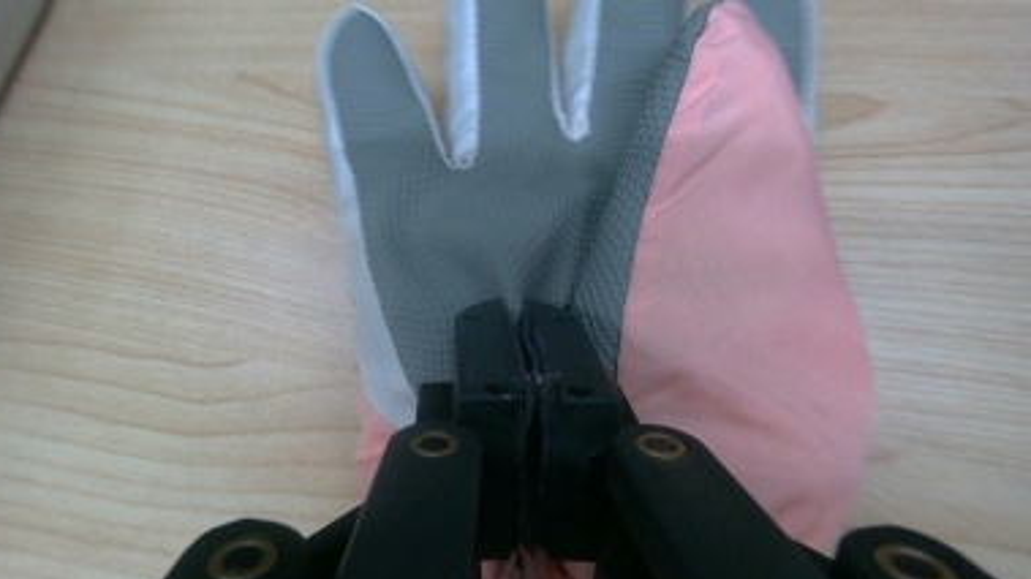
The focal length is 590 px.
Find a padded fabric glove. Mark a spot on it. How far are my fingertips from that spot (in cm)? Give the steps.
Where the fingertips would meet: pixel (500, 360), depth ≈ 11.2 cm
Padded fabric glove: pixel (607, 194), depth ≈ 16.0 cm
Forward = object depth - fingertip depth = 16.0 - 11.2 = 4.8 cm
Right of the fingertips ≈ 3.3 cm
Down from the fingertips ≈ -4.2 cm
Total distance = sqrt(forward^2 + right^2 + down^2) = sqrt(4.8^2 + 3.3^2 + (-4.2)^2) = 7.2 cm
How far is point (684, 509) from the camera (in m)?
0.061
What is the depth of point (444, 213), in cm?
15.6
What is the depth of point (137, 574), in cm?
14.4
